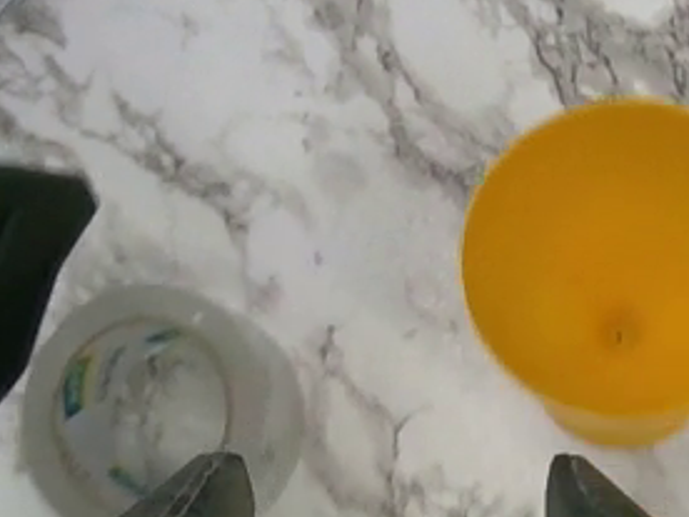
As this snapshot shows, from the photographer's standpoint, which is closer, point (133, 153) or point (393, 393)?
point (393, 393)

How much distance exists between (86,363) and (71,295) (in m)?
0.063

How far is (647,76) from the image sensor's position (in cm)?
42.1

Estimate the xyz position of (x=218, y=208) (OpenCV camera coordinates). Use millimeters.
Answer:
(-58, -22, 466)

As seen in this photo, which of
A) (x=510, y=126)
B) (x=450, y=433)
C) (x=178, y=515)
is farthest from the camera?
(x=510, y=126)

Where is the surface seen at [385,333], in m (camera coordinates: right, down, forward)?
(0.018, 0.033, 0.426)

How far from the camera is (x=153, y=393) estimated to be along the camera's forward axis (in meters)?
0.451

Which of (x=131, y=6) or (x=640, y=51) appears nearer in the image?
(x=640, y=51)

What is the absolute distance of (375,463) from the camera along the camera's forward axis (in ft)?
1.355

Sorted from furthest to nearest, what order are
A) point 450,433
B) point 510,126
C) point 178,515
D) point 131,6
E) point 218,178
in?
point 131,6
point 218,178
point 510,126
point 450,433
point 178,515

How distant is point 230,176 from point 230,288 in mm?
54

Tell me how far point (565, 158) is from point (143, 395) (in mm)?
260

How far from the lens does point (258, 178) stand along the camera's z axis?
0.463m

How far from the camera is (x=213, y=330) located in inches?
15.77

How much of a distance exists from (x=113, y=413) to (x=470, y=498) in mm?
169

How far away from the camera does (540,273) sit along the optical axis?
0.266 meters

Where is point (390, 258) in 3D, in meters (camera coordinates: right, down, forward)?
(0.021, 0.000, 0.434)

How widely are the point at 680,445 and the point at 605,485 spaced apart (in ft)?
0.918

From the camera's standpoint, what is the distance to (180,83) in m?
0.488

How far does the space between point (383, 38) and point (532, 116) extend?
0.266 ft

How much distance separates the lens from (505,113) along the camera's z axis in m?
0.436

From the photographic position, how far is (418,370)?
41.8 cm

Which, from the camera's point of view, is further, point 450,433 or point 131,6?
point 131,6
